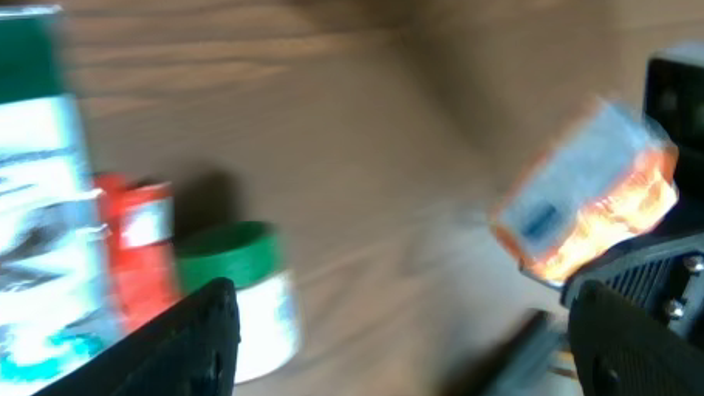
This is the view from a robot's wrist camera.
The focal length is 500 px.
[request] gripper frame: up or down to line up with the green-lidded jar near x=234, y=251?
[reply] down
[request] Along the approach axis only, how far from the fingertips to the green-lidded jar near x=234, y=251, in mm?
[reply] 162
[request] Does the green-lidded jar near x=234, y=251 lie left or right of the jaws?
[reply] left
